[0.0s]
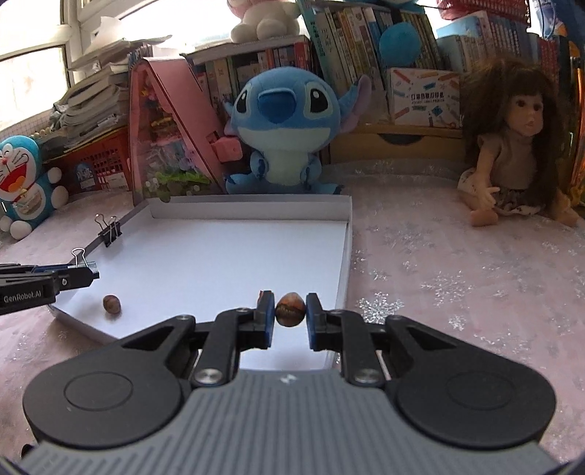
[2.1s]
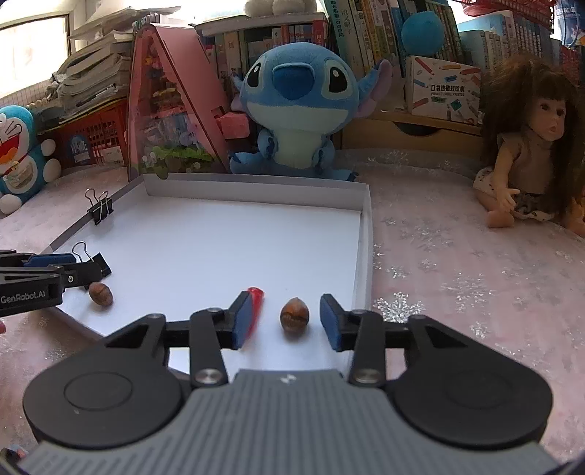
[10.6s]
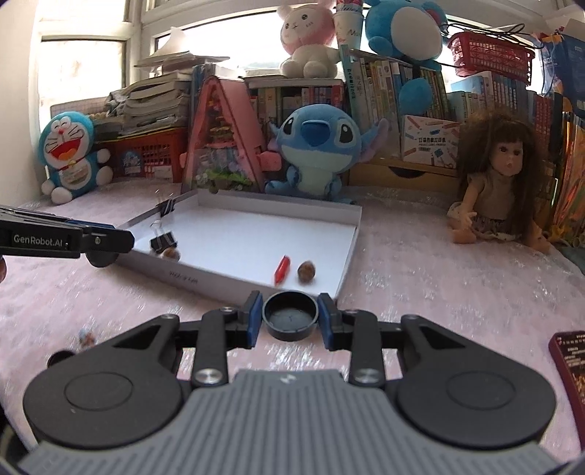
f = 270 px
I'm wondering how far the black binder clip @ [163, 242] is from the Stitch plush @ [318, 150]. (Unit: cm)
About 27.6 cm

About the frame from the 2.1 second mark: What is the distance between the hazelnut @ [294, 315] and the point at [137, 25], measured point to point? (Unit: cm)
About 53.0 cm

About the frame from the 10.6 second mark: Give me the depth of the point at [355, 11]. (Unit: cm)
About 46.1 cm

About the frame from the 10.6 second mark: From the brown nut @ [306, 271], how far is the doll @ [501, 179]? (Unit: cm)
About 37.7 cm

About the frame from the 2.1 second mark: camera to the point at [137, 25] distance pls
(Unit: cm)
About 32.1 cm

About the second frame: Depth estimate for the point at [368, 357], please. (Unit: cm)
About 6.4 cm

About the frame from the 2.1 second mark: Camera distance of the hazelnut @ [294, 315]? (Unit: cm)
About 16.8 cm

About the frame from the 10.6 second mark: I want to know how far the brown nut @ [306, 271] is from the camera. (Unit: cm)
About 28.6 cm

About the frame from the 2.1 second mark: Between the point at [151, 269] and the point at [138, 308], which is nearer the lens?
The point at [138, 308]

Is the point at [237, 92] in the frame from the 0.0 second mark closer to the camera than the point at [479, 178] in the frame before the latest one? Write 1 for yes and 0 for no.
0

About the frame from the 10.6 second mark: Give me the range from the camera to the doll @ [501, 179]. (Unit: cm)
About 35.7 cm

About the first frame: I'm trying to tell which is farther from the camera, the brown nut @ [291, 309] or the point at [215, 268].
The point at [215, 268]

